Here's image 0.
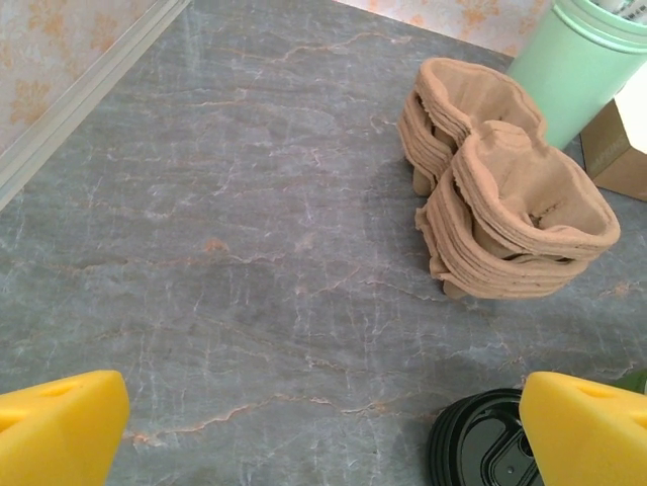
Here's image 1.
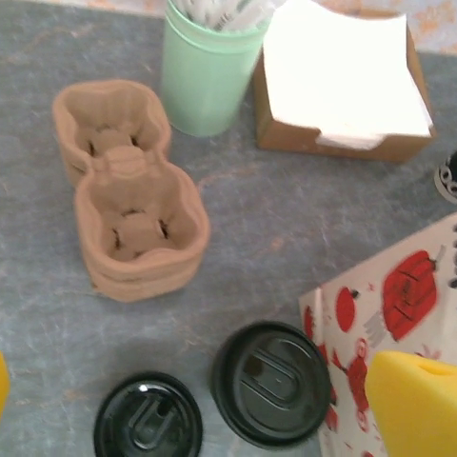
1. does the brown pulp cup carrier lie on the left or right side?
Left.
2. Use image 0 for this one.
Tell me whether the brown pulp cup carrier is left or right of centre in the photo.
Right.
